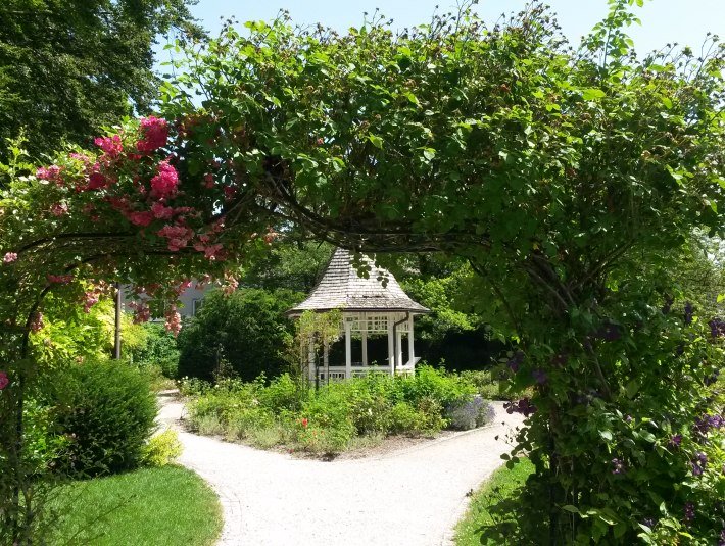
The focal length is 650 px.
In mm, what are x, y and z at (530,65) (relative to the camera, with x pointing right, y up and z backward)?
(747, 922, -2891)

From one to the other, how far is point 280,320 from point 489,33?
19387 millimetres

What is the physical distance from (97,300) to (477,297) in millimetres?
2386

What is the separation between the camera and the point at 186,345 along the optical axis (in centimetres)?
2273

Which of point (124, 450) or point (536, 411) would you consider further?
point (124, 450)

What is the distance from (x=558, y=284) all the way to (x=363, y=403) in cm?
873

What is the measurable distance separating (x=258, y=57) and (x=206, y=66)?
23 centimetres

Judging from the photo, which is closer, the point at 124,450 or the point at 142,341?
the point at 124,450

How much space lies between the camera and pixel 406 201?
2.90m

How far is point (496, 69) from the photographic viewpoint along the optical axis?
2.86 meters

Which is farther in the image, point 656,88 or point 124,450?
point 124,450

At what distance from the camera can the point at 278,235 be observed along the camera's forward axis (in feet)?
12.1

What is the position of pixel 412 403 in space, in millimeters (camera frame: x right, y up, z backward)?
(927, -2446, -12156)

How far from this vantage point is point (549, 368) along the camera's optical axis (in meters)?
2.93

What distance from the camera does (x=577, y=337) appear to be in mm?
2959

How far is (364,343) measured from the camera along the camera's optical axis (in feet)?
57.6

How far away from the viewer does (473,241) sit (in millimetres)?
3055

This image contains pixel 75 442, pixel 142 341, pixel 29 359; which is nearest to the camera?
pixel 29 359

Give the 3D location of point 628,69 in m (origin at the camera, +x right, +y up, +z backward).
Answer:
(1.26, 0.96, -3.08)

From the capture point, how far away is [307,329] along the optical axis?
44.4 ft

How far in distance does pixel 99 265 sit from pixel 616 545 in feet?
9.61

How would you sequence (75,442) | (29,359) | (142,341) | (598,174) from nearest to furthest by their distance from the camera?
(598,174) → (29,359) → (75,442) → (142,341)

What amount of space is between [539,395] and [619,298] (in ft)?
1.98
